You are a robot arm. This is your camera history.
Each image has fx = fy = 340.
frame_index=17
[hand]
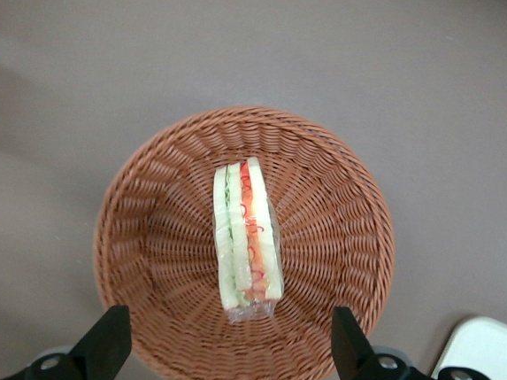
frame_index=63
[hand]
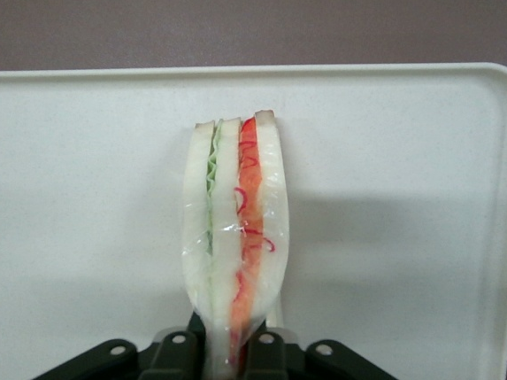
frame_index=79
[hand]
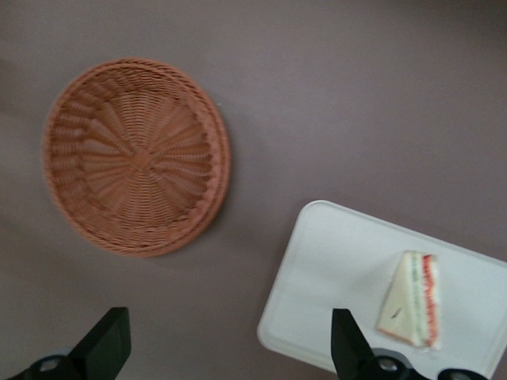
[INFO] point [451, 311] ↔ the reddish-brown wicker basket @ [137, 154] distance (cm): 56.1
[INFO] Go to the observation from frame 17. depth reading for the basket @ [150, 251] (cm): 37.4
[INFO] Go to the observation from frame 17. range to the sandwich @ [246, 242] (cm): 28.2
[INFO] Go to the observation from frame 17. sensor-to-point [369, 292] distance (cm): 33.9
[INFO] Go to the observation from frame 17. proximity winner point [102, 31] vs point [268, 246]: point [268, 246]
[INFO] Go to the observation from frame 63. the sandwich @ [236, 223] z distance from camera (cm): 14.3
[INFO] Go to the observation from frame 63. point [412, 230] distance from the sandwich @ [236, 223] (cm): 13.2
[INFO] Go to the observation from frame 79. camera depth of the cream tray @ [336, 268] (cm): 54.6
